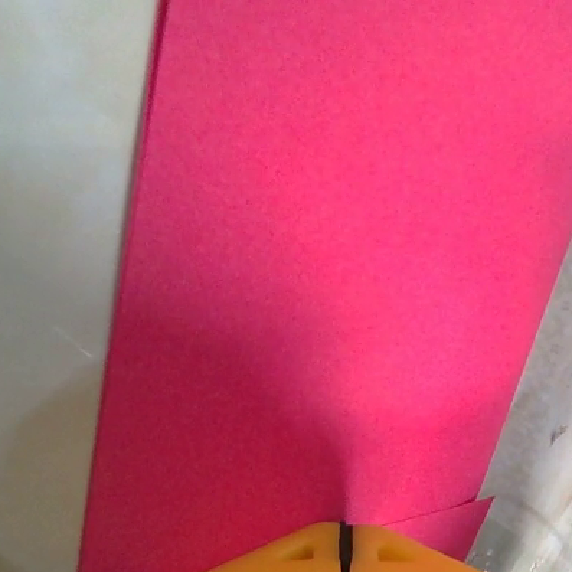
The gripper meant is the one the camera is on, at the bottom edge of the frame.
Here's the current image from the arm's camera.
Quick one: in the hand's frame, is the paper at pixel <350, 257> up or down from the tool line, and how far? Give it in millimeters.
=> Up: 50 millimeters
